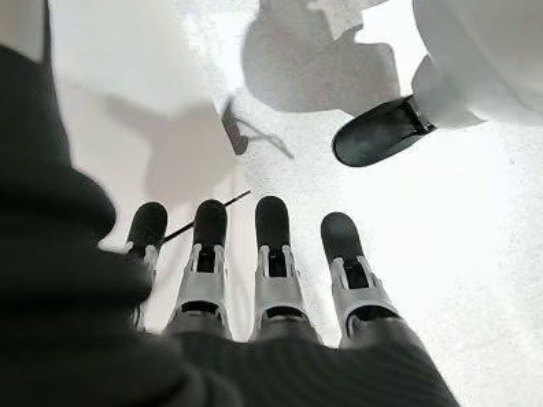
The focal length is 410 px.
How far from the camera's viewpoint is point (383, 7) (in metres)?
0.57

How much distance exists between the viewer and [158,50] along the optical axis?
0.40 metres

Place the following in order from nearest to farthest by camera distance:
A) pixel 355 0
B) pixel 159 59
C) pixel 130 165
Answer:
pixel 130 165
pixel 159 59
pixel 355 0

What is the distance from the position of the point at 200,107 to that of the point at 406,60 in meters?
0.31

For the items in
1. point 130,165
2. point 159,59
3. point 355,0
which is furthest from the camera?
point 355,0

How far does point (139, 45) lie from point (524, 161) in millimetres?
521

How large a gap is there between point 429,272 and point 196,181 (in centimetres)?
39.4

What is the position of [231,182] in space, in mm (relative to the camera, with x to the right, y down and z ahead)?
(-49, -24, 479)

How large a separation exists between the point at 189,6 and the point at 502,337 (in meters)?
0.66

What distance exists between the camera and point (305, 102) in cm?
60.4

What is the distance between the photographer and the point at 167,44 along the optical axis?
0.43 meters

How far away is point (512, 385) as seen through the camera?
24.48 inches

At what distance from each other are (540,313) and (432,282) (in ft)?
0.45

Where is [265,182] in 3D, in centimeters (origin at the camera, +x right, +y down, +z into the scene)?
(-1.1, -3.2, 62.8)

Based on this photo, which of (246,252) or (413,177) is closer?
(246,252)

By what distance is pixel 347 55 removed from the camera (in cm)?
58.7

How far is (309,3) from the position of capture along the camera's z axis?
1.914 ft

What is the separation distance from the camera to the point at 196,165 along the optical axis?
389mm

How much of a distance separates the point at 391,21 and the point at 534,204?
31.3 centimetres

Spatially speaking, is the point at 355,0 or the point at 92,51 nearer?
the point at 92,51

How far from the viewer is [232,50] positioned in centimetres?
60.7

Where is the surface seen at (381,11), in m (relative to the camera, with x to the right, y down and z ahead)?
(0.156, -0.273, 0.574)
